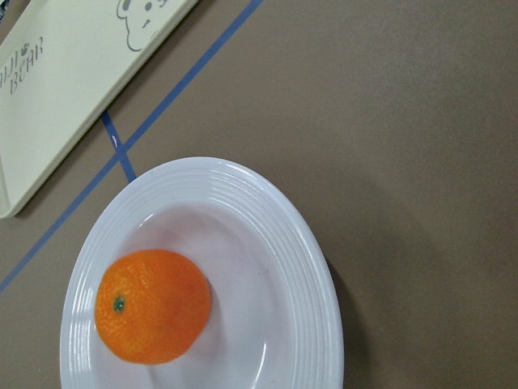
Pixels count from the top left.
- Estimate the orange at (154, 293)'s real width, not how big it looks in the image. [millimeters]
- Just about 71 mm.
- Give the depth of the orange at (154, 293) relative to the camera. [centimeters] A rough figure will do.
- Close to 22 cm.
